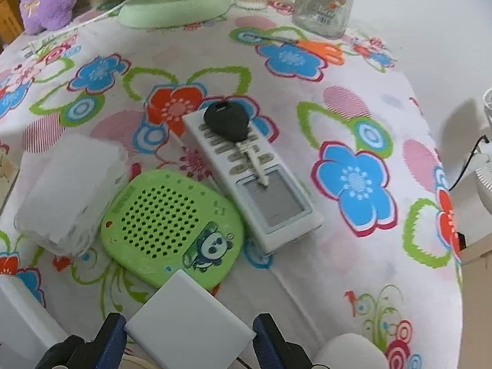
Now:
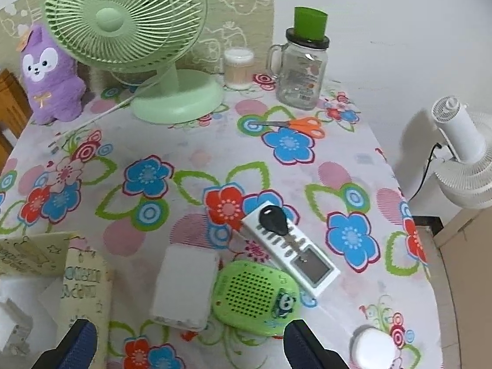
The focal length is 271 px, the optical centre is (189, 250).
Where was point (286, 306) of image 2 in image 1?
[212, 253]
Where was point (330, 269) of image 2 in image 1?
[306, 210]
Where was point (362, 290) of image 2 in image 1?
[357, 266]
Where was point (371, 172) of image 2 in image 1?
[399, 117]
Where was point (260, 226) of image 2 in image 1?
[204, 126]
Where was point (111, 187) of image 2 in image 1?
[58, 84]
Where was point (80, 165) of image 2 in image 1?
[42, 66]
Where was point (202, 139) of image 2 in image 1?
[179, 41]
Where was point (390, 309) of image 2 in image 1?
[395, 311]
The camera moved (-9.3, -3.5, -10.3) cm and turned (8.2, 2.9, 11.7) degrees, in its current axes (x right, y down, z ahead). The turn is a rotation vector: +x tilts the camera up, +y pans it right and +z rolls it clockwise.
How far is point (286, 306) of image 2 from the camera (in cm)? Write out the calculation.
In image 1: (212, 253)
Lens distortion: too large to triangulate
Depth by eye ≈ 26.4 cm
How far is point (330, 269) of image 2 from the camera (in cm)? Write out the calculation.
In image 1: (306, 210)
Lens distortion: too large to triangulate
Depth by eye ≈ 26.4 cm
